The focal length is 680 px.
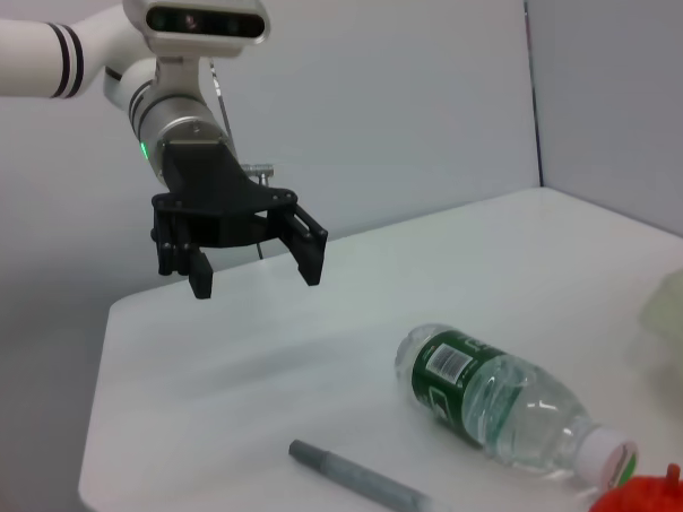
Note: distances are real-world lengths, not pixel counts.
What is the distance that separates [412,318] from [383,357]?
0.247 feet

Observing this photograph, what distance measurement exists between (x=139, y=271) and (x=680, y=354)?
64.2 centimetres

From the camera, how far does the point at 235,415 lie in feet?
1.799

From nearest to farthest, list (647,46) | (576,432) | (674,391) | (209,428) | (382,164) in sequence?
1. (576,432)
2. (674,391)
3. (209,428)
4. (647,46)
5. (382,164)

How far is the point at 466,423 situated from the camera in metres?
0.433

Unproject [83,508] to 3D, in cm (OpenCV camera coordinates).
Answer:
(-18.2, 17.8, 48.7)

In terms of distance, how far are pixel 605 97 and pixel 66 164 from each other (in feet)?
2.043

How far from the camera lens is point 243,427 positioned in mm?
528

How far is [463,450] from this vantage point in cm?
45.4

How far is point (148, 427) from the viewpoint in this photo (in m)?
0.556

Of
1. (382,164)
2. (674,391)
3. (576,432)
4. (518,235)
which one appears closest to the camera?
(576,432)

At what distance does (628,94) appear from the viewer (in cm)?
72.7

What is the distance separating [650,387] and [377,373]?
20.5cm

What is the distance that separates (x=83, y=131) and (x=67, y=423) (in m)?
0.386

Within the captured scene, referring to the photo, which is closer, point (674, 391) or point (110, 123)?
point (674, 391)

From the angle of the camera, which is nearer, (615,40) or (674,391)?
(674,391)

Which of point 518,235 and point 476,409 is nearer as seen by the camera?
point 476,409

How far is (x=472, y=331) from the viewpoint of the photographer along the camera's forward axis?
1.987 ft

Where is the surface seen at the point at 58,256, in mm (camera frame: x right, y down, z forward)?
(-345, 0, 844)

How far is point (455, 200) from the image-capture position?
940 mm

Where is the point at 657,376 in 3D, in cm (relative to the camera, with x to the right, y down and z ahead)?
(22.6, 8.7, 49.2)

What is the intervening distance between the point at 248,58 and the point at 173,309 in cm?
31.2

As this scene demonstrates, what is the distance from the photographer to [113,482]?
1.628ft
